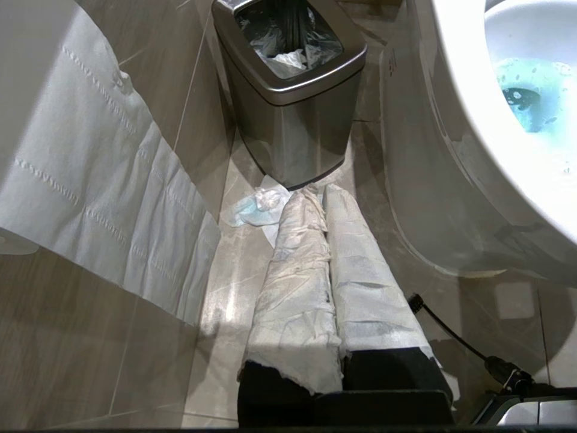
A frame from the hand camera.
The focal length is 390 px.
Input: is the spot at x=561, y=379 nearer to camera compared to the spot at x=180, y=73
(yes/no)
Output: No
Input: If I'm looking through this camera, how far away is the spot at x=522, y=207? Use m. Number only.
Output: 0.357
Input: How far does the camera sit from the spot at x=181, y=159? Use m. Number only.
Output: 0.591
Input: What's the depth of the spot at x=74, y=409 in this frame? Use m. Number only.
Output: 0.355
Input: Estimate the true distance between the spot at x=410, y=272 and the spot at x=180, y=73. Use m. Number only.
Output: 0.532
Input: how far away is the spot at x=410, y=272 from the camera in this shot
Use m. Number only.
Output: 0.747
